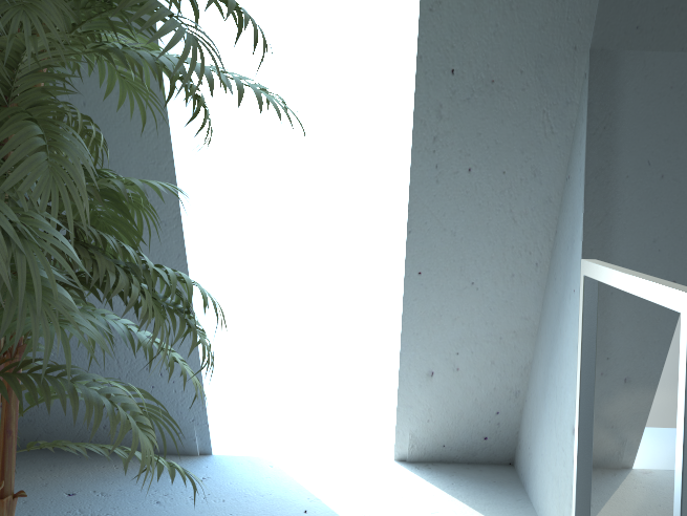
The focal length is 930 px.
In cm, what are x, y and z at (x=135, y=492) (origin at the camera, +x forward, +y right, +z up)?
(304, -66, -74)

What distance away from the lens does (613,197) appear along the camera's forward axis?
205cm

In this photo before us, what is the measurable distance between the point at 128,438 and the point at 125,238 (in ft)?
5.74

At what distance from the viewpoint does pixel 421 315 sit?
297 cm

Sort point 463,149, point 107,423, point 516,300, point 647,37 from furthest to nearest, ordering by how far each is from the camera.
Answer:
point 107,423
point 516,300
point 463,149
point 647,37

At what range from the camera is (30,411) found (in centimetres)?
336

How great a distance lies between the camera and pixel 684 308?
117 cm

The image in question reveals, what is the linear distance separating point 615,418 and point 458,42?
1002 mm

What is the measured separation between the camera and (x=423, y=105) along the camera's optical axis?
8.09ft

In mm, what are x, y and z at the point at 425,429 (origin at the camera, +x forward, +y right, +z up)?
(3328, 292, -607)

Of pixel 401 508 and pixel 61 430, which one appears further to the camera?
pixel 61 430

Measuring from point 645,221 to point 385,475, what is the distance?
175cm

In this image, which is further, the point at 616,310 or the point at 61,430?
the point at 61,430

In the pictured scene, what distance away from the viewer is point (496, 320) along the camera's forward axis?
297 cm

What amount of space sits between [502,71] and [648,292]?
118 centimetres

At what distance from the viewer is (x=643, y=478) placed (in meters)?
1.78

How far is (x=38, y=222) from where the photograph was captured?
123cm

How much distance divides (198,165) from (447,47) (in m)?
0.99

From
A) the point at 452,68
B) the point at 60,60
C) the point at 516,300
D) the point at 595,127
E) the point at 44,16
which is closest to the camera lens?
the point at 44,16

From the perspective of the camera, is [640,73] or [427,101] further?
[427,101]

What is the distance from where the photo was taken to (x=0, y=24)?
118 centimetres

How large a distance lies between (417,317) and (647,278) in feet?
5.35

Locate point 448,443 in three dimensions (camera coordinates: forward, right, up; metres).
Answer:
(3.37, 0.38, -0.66)
